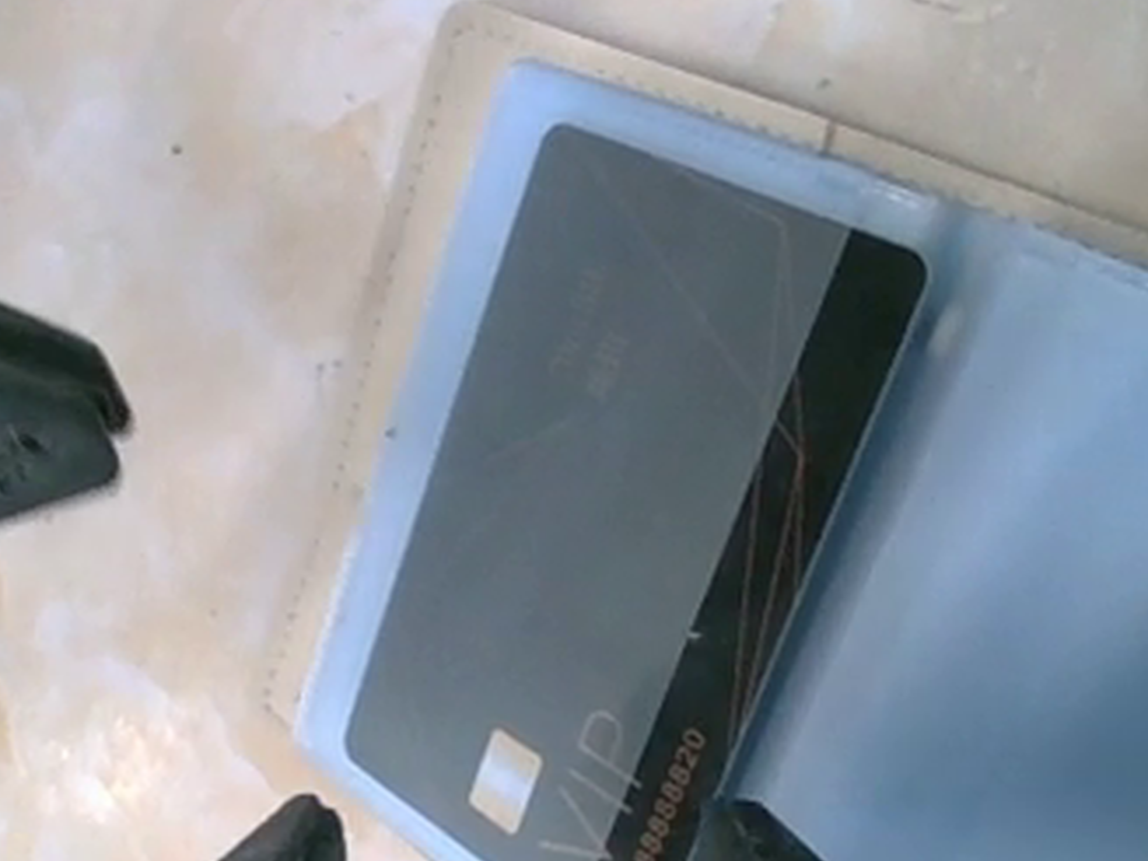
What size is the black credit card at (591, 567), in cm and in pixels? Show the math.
Physical size ≈ 8.5 cm
Endpoints: (477, 853), (742, 191)
Apparent size = sqrt((742 - 477)^2 + (853 - 191)^2) = 713 px
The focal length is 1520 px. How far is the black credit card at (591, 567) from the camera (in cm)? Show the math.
Depth = focal length * physical size / apparent size = 1520 * 8.5 / 713 = 18.1 cm
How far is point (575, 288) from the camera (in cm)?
17.9
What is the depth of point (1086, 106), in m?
0.15
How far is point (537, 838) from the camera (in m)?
0.18
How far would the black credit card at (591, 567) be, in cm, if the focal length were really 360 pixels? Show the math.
Depth = focal length * physical size / apparent size = 360 * 8.5 / 713 = 4.3 cm
